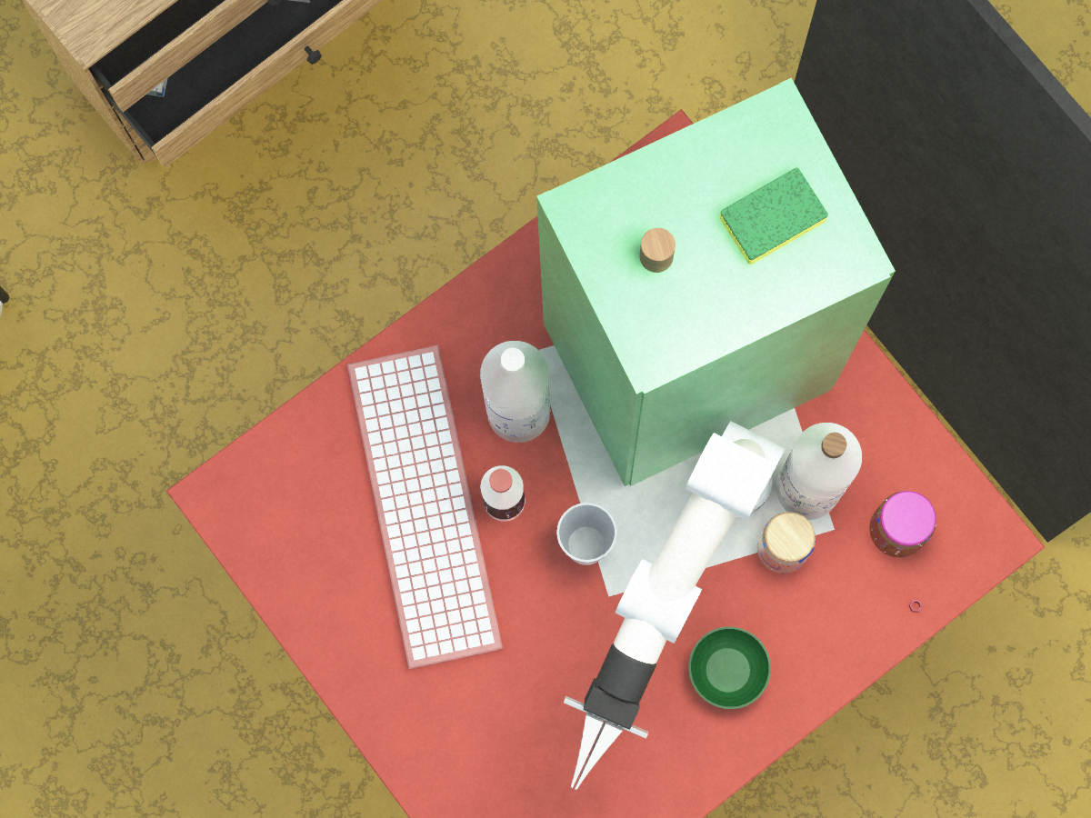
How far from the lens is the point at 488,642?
9.612 ft

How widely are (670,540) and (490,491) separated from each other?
15.63 inches

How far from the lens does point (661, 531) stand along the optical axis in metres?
2.98

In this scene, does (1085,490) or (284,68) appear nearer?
(1085,490)

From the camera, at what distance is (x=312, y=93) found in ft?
13.49

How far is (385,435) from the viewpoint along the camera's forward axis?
2992 mm

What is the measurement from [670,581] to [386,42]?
1888 millimetres

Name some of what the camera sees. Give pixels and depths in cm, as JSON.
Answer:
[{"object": "cylinder", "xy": [657, 250], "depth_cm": 240.2}, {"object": "bottle", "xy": [503, 493], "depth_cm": 284.5}]

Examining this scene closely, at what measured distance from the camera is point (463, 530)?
2.96 m

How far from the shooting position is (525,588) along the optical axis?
9.717ft

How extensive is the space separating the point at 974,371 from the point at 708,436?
0.89m

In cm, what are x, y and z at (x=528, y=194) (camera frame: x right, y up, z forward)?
(-3.2, 40.2, 406.3)

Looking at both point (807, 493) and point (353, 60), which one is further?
point (353, 60)

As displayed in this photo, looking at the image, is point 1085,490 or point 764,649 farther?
point 1085,490

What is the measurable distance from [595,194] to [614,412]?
344 millimetres

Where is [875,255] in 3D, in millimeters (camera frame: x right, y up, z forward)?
(373, 173, 2448)

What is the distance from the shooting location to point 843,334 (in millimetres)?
2651

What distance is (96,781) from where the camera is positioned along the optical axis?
384.2 cm
